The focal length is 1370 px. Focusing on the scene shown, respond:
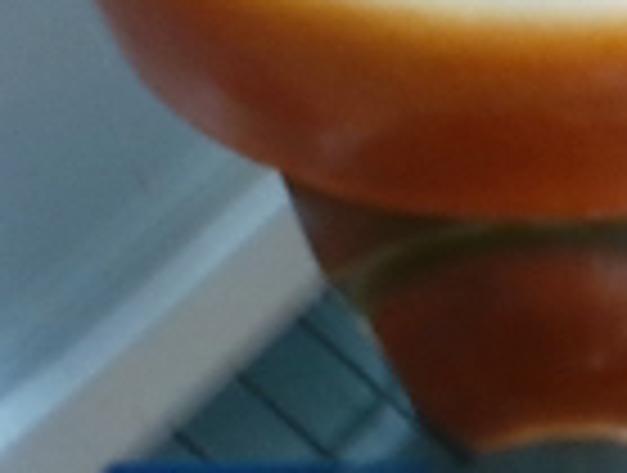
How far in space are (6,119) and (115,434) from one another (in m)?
0.045

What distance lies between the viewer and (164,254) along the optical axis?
185mm

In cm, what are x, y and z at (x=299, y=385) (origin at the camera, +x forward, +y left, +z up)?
(35.8, 0.4, -3.9)

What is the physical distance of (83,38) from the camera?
0.195 meters

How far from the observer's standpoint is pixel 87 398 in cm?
18.0

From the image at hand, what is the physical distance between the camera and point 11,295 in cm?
18.2

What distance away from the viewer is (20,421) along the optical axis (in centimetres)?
17.8

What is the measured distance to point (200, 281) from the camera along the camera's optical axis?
187 mm

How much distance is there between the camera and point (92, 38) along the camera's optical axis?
19.4 centimetres

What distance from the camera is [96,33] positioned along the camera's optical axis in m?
0.195

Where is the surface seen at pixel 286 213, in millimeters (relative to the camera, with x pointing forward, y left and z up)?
(192, 4, 3)

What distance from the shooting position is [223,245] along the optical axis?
0.617 feet

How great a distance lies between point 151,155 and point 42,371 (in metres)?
0.032

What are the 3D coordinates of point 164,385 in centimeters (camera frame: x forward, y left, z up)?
(18.5, 2.0, -2.0)

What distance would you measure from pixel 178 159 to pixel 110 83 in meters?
0.015
